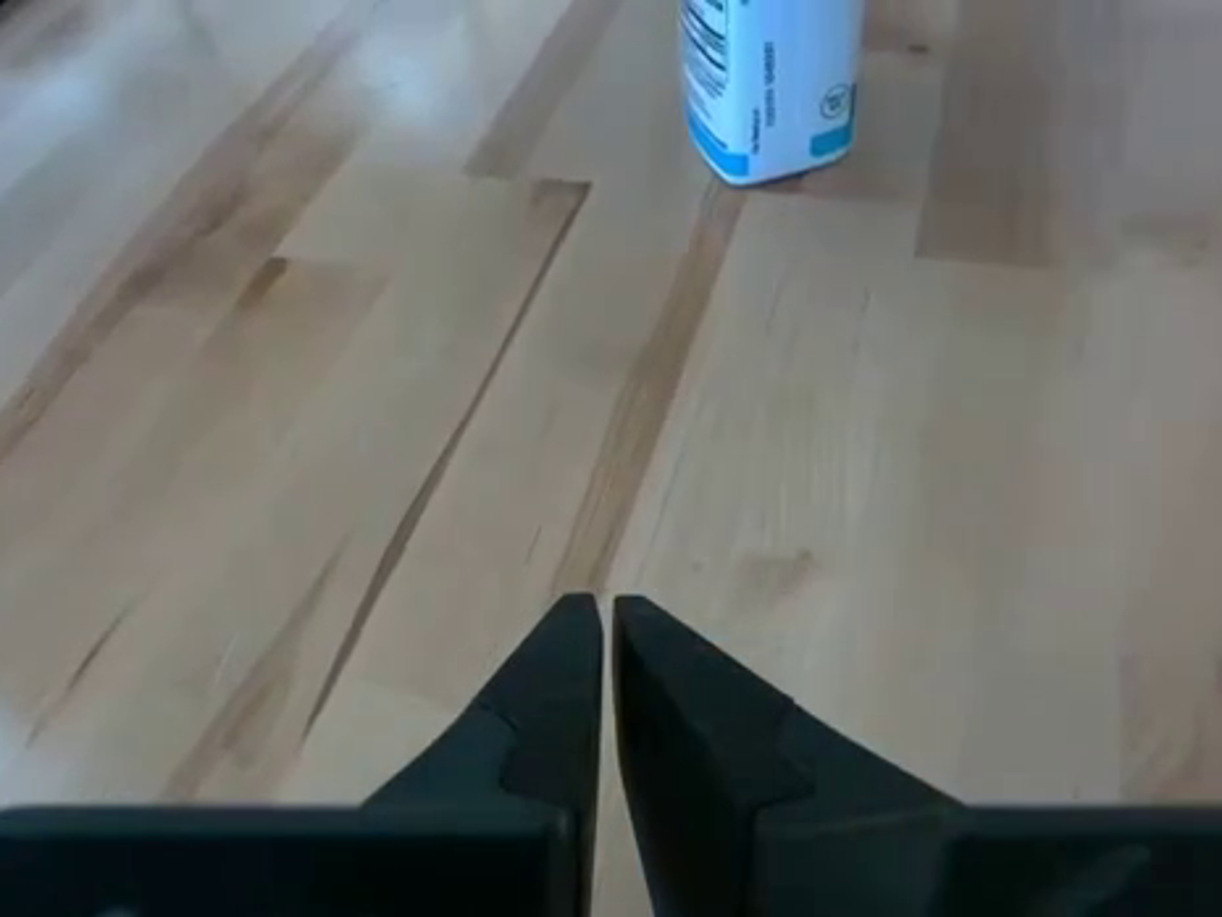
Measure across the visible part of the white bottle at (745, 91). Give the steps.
Physical span ≈ 4.3 cm
Opposite edges: (684, 91), (855, 91)
Apparent span = 855 - 684 = 171 px
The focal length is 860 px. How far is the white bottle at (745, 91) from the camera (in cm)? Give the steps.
Distance from the camera = focal length · physical span / apparent span = 860 · 4.3 / 171 = 21.6 cm
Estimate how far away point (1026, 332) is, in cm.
18.2
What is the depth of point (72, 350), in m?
0.24
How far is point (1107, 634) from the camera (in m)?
0.14
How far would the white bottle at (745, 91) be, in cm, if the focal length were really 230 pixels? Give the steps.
Distance from the camera = focal length · physical span / apparent span = 230 · 4.3 / 171 = 5.8 cm
